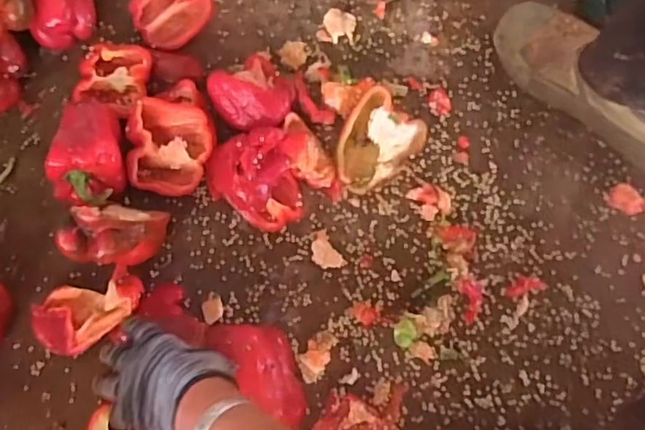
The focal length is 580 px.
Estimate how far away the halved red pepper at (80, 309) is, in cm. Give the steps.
Edges: (44, 348), (138, 277)
True size ~ 12.3 cm
Apparent size = sqrt((138 - 44)**2 + (348 - 277)**2) = 118 px
Distance from the camera = focal length * true size / apparent size = 580 * 12.3 / 118 = 60.5 cm
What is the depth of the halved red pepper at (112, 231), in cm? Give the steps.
Edges: (58, 230), (162, 245)
True size ~ 10.6 cm
Apparent size = sqrt((162 - 58)**2 + (245 - 230)**2) = 105 px
Distance from the camera = focal length * true size / apparent size = 580 * 10.6 / 105 = 58.6 cm
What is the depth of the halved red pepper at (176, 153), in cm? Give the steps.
Edges: (166, 100), (166, 196)
True size ~ 10.3 cm
Apparent size = 196 - 100 = 96 px
Distance from the camera = focal length * true size / apparent size = 580 * 10.3 / 96 = 62.2 cm
